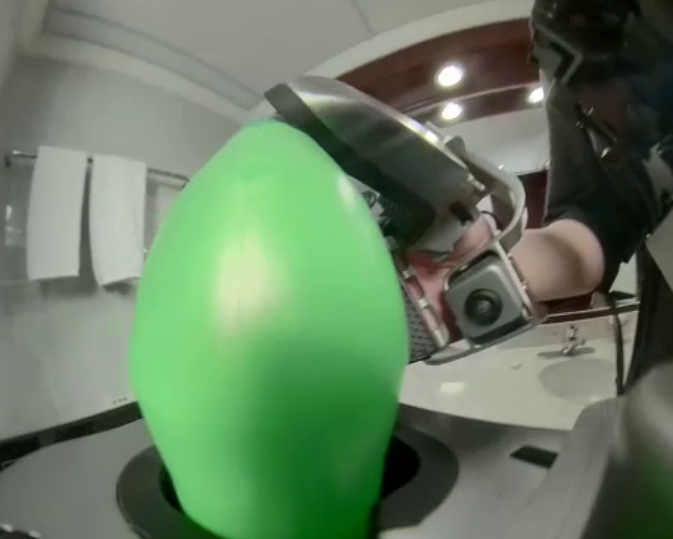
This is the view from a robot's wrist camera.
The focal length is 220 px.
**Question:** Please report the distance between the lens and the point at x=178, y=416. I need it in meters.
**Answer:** about 0.041 m

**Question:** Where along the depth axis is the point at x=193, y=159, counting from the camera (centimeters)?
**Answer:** about 75.0 cm

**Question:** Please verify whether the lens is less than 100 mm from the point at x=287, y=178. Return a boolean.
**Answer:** true

